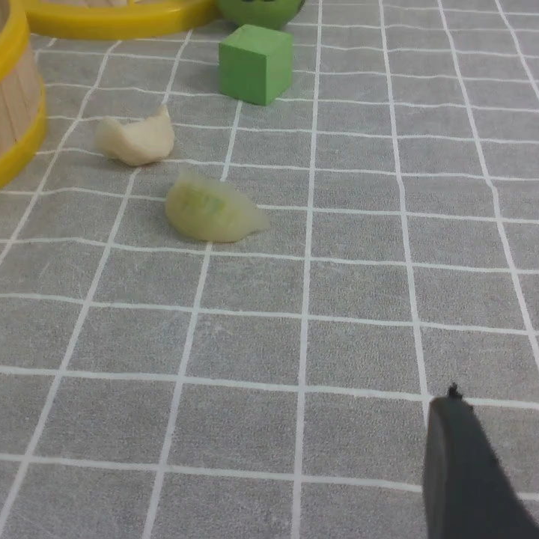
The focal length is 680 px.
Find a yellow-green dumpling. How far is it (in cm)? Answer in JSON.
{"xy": [211, 211], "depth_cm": 33.2}
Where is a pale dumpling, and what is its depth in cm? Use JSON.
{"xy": [136, 136], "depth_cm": 37.2}
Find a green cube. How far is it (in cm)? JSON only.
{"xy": [255, 63], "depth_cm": 42.9}
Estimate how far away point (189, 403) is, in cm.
26.9
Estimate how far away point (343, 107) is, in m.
0.445
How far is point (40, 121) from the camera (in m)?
0.407
